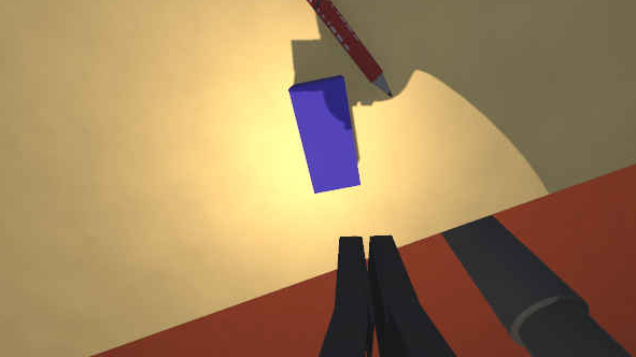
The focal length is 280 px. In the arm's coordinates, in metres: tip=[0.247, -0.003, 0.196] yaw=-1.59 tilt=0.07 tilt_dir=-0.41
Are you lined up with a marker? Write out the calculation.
Marker: at (335, 22)
Going straight down, the gripper lands at: (344, 160)
Offset right in the image ≈ -0.004 m
Offset up in the image ≈ 0.082 m
Image right, in the arm's axes = (cos(yaw), sin(yaw)) = (cos(-1.59), sin(-1.59)) = (-0.019, -1.000)
Image up, in the arm's axes = (-sin(yaw), cos(yaw)) = (1.000, -0.019)
Move = offset right × image right + offset up × image up = -0.004 × (-0.019, -1.000) + 0.082 × (1.000, -0.019) = (0.082, 0.002) m
Goal = tip + move = (0.247, -0.003) + (0.082, 0.002) = (0.329, -0.001) m
Length of the move = √(0.082² + 0.002²) = 0.082 m
Lined up (within 0.02 m)? 0.082 ≥ 0.02, so no
